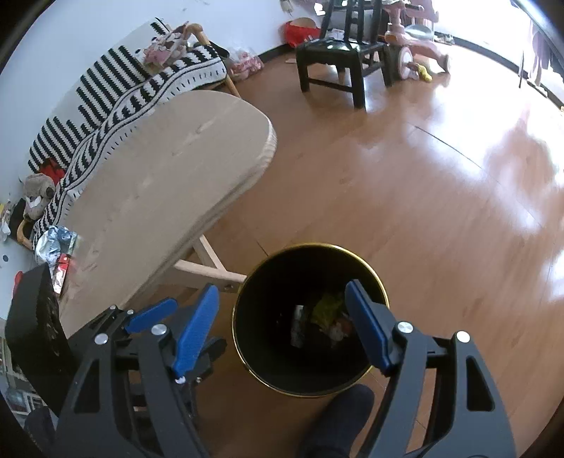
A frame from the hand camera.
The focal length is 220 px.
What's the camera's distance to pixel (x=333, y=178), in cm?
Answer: ~71.3 cm.
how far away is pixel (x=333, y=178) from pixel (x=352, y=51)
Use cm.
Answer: ~61.3 cm.
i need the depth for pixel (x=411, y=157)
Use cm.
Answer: ~64.9 cm.
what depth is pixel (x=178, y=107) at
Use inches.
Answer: ~15.1 in.
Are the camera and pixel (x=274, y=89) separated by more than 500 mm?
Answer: Yes.
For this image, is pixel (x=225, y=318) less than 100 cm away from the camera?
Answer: Yes.
